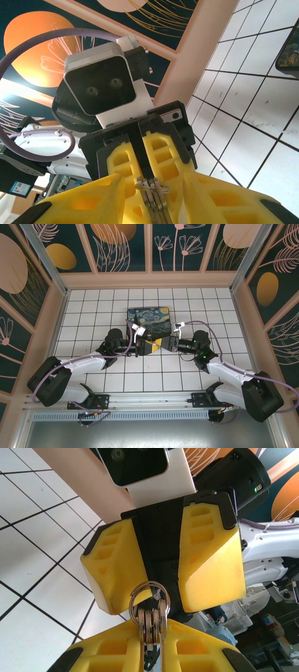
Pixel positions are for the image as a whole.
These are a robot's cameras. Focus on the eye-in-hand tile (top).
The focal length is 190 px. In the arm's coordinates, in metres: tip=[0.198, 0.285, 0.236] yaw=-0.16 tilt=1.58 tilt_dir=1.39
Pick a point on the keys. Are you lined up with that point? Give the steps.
Keys: at (153, 199)
Where the gripper would land, going straight down: (165, 186)
Offset right in the image ~ -0.011 m
Offset up in the image ~ -0.002 m
Image right, in the arm's axes = (cos(yaw), sin(yaw)) = (cos(-0.16), sin(-0.16)) = (0.987, -0.159)
Image up, in the arm's axes = (-sin(yaw), cos(yaw)) = (0.159, 0.987)
Move = offset right * image right + offset up * image up = -0.011 * (0.987, -0.159) + (-0.002) * (0.159, 0.987) = (-0.011, 0.000) m
Goal = tip + move = (0.198, 0.285) + (-0.011, 0.000) = (0.187, 0.285) m
Distance to move = sqrt((-0.011)**2 + 0.000**2) = 0.011 m
Lined up (within 0.02 m)? 0.011 < 0.02, so yes
